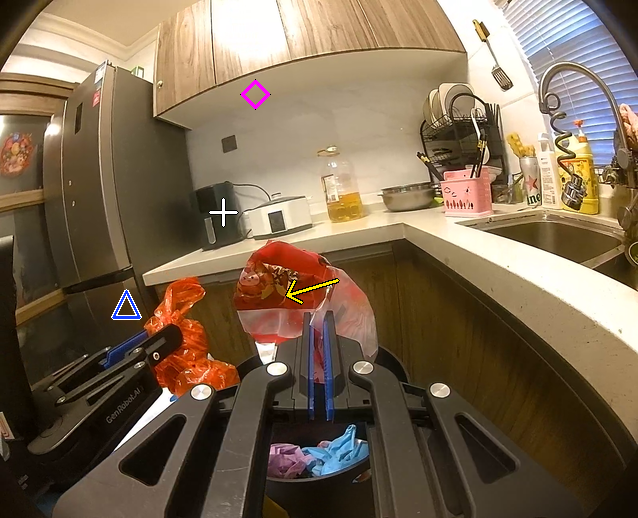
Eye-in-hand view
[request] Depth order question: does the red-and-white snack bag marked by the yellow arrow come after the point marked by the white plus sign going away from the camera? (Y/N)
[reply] N
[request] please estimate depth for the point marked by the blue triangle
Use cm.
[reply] roughly 71.7 centimeters
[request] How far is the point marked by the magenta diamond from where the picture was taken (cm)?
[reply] roughly 101.3 centimeters
